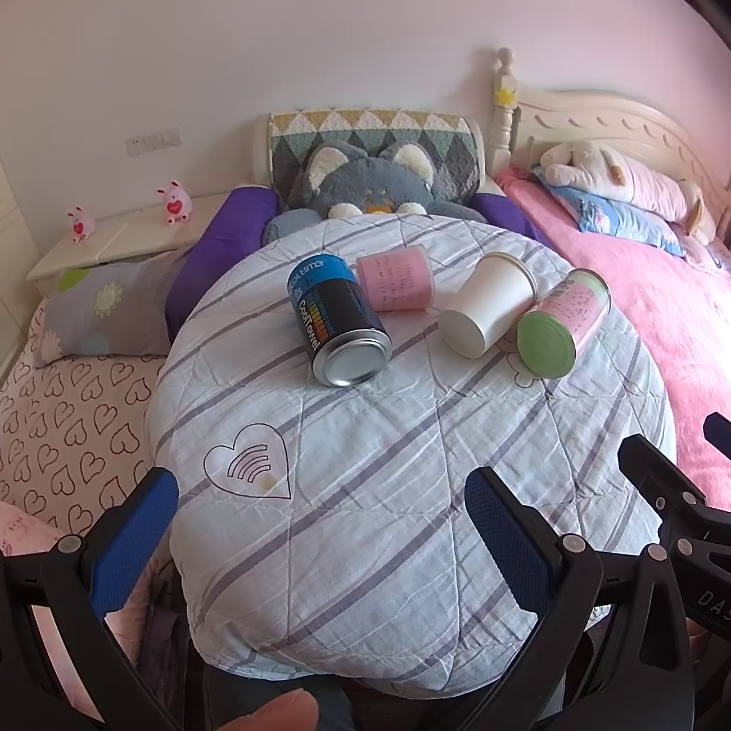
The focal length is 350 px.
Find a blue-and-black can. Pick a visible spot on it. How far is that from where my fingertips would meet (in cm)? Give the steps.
Where the fingertips would meet: pixel (318, 460), depth ≈ 13.1 cm
Blue-and-black can: pixel (347, 341), depth ≈ 25.0 cm
Ahead = object depth − fingertip depth = 25.0 − 13.1 = 11.9 cm
Right of the fingertips ≈ 2.1 cm
Down from the fingertips ≈ -5.5 cm
Distance = √(ahead² + right² + down²) = √(11.9² + 2.1² + (-5.5)²) = 13.3 cm
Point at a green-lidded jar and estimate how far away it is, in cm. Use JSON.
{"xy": [556, 331], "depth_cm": 24.3}
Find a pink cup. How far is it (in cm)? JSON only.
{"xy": [397, 280], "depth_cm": 31.1}
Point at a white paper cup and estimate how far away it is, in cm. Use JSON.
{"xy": [500, 290], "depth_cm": 27.7}
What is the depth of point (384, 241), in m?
0.436
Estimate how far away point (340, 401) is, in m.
0.280
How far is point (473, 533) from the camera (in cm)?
20.0
